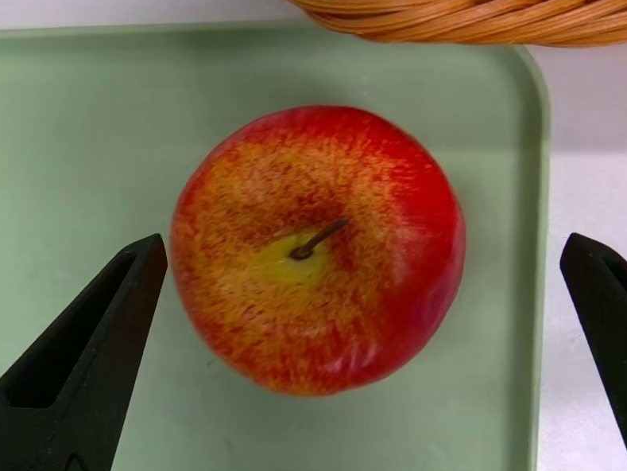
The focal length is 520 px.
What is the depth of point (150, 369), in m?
0.198
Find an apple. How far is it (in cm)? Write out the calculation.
Location: (318, 223)
Edge pixels: (194, 324), (443, 174)
Apparent size = √((443 - 194)² + (324 - 174)²) = 291 px
Physical size ≈ 7.1 cm
Distance = focal length × physical size / apparent size = 520 × 7.1 / 291 = 12.7 cm
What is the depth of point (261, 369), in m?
0.125
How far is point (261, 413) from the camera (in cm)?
19.4
